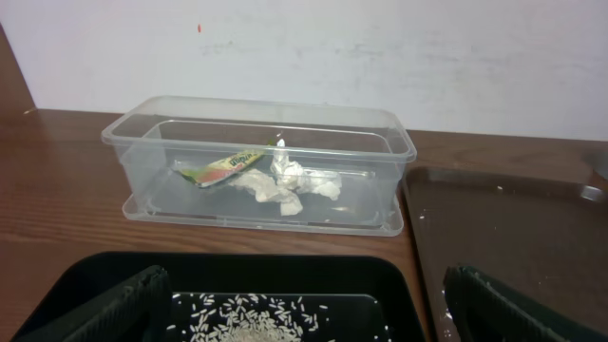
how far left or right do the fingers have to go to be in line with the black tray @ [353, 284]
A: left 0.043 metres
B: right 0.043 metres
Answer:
B
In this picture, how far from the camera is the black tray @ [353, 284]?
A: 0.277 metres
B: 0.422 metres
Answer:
A
